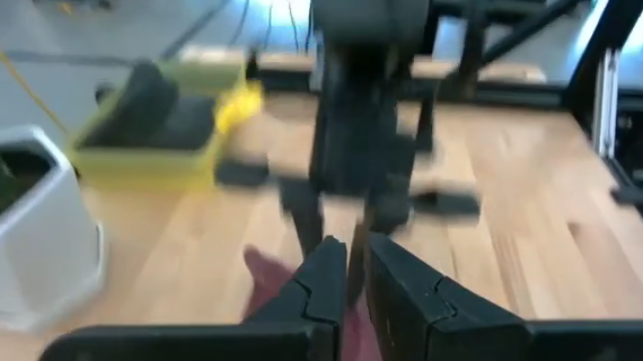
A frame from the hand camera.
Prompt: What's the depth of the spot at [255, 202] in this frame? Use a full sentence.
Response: The camera is separated from the spot at [255, 202] by 462 millimeters.

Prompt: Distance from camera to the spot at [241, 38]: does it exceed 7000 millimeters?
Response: No

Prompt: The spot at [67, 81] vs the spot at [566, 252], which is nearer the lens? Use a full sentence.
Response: In the depth comparison of the spot at [67, 81] and the spot at [566, 252], the closer one is the spot at [566, 252].

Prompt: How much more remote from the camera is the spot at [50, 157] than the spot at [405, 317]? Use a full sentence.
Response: The difference in camera distance, the spot at [50, 157] minus the spot at [405, 317], is 250 millimeters.

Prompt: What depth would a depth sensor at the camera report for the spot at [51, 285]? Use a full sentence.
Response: In this image, the depth of the spot at [51, 285] is roughly 320 millimeters.

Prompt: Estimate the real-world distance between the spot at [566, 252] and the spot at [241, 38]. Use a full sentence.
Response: The Euclidean distance from the spot at [566, 252] to the spot at [241, 38] measures 3032 millimeters.

